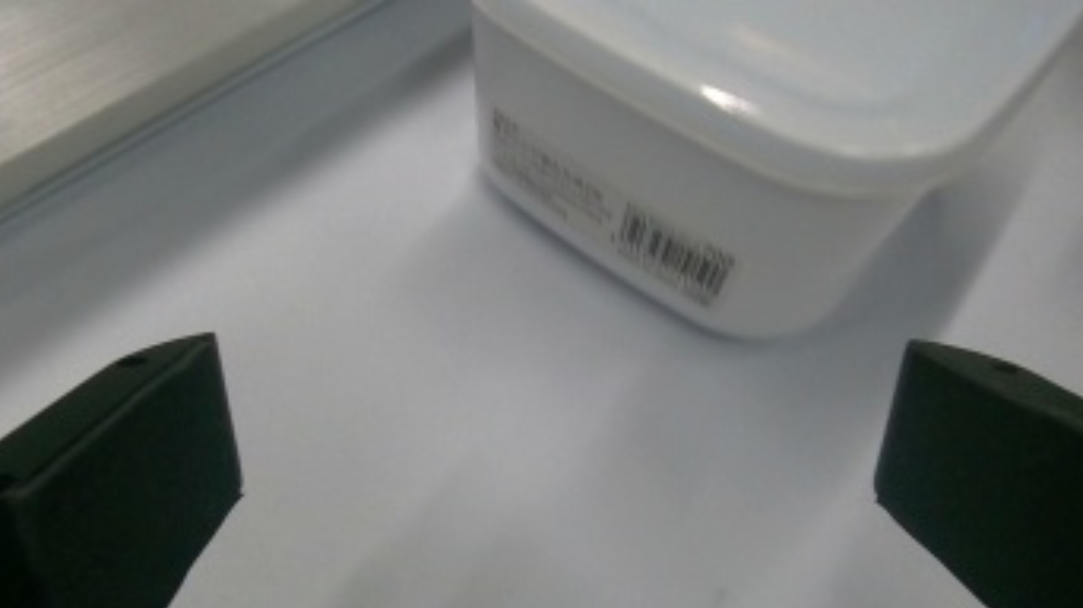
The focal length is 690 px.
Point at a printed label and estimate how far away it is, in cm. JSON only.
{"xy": [676, 258], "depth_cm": 15.4}
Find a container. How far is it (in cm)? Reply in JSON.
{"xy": [717, 134], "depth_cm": 12.0}
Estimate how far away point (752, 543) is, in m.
0.143
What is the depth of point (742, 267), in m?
0.145
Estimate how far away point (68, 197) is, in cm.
18.4
